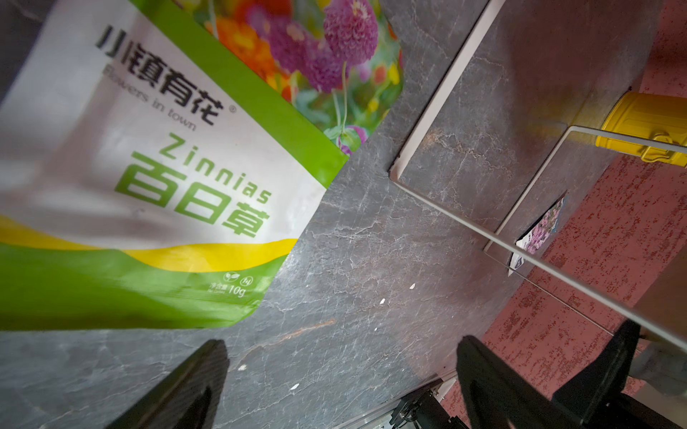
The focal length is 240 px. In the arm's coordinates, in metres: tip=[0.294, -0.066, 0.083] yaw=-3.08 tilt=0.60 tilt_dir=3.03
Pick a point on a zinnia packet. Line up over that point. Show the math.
Zinnia packet: pixel (167, 167)
Spot straight below the gripper: (278, 251)
Gap right in the picture ≈ -0.036 m
Gap up in the picture ≈ 0.058 m
Picture right, in the arm's axes = (cos(yaw), sin(yaw)) = (cos(-3.08), sin(-3.08)) = (-0.998, -0.062)
Picture up, in the arm's axes = (-sin(yaw), cos(yaw)) = (0.062, -0.998)
Move = gap right * picture right + gap up * picture up = -0.036 * (-0.998, -0.062) + 0.058 * (0.062, -0.998) = (0.040, -0.056) m
New position = tip + move = (0.294, -0.066) + (0.040, -0.056) = (0.334, -0.122) m
Distance to move = sqrt(0.040^2 + (-0.056)^2) = 0.069 m
Lined up already (within 0.02 m)? 0.069 >= 0.02, so no
